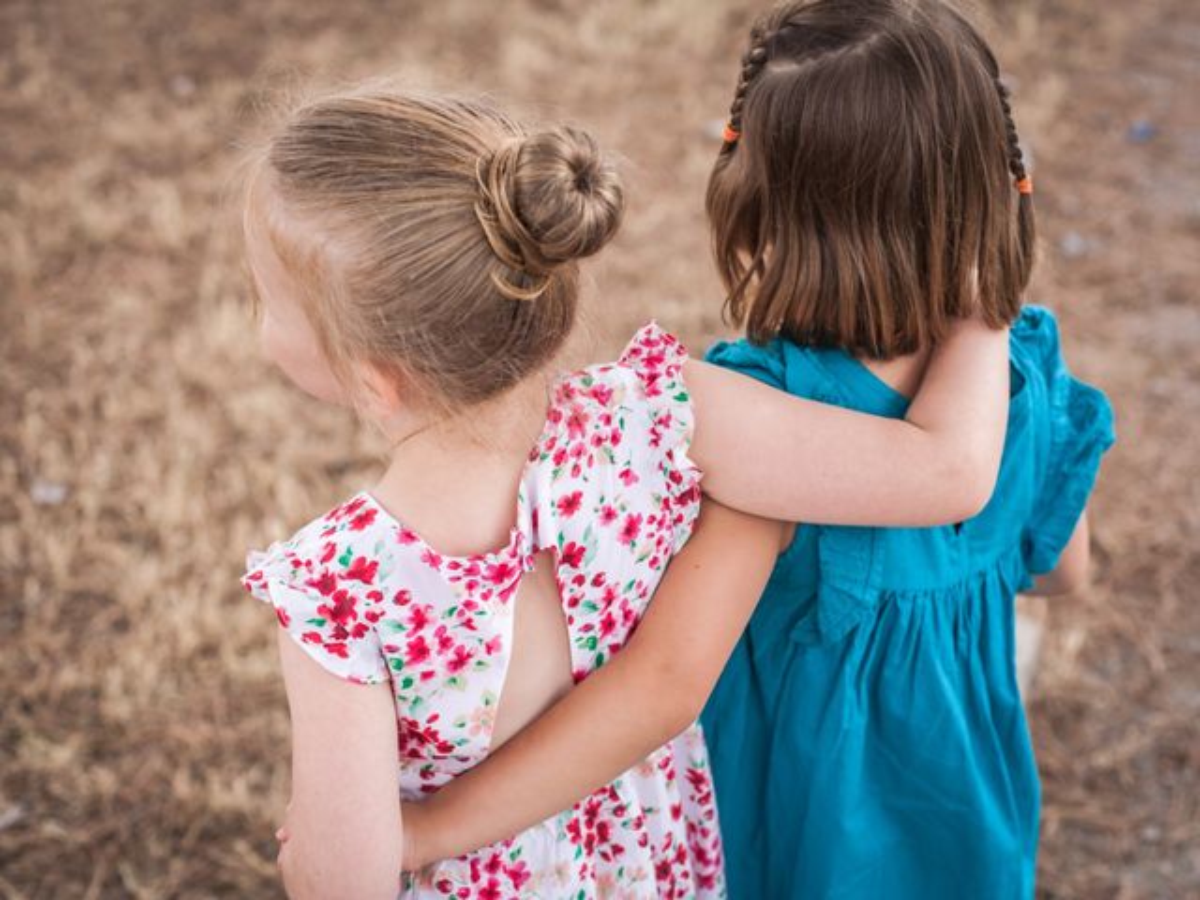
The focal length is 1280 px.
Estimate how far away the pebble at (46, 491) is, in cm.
331.8
